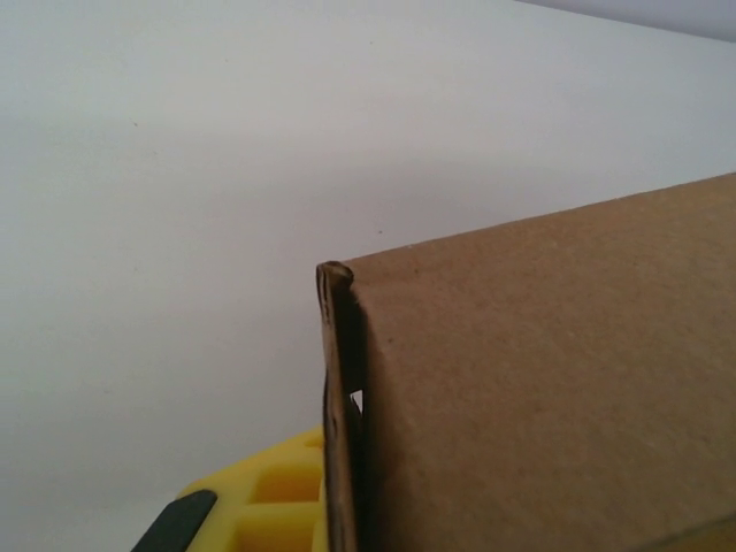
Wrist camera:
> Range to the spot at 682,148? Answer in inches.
Roughly 15.3 inches.
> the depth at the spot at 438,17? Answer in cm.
Roughly 39.8 centimeters.
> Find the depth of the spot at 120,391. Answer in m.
Roughly 0.192 meters.
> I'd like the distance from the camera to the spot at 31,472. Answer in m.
Roughly 0.171 meters.
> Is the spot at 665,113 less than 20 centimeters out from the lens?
No.
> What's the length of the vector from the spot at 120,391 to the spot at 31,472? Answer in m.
Roughly 0.040 meters.
